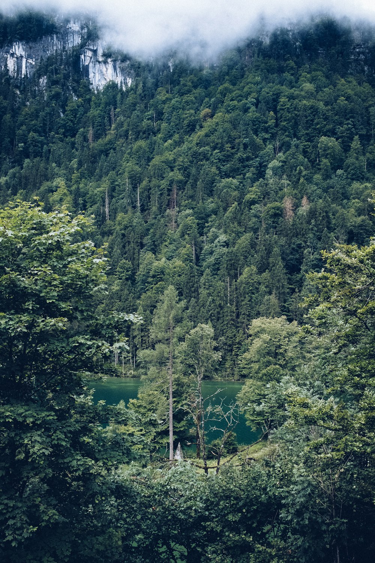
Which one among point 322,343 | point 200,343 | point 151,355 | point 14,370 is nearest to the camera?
point 14,370

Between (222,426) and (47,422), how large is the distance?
35.3 m

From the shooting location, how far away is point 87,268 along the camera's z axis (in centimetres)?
1349

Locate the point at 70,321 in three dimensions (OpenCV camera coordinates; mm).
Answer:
(-3281, 1129, 13750)

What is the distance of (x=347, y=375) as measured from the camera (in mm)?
14039

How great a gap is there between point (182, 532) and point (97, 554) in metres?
2.73

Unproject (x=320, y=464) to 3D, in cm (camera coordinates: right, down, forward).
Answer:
(383, 528, 1419)

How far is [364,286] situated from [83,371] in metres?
8.12

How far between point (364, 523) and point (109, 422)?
7533mm

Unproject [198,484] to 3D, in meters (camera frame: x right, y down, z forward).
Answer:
(0.33, 6.06, 14.65)

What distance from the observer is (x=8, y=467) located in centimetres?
1198

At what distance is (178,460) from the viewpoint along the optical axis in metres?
17.5

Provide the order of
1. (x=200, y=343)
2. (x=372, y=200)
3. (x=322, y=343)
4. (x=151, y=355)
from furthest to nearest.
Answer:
(x=200, y=343) > (x=151, y=355) > (x=322, y=343) > (x=372, y=200)

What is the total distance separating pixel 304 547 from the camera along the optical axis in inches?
517

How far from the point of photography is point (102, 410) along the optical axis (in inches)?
539

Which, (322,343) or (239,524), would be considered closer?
(239,524)

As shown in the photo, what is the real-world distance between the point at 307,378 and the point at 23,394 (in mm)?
18358

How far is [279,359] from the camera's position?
142 ft

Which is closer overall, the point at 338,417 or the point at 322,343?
the point at 338,417

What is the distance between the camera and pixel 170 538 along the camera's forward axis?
14.0 meters

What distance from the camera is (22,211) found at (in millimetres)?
13086

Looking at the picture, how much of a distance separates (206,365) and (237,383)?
32.4 metres

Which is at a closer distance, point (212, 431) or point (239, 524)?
point (239, 524)
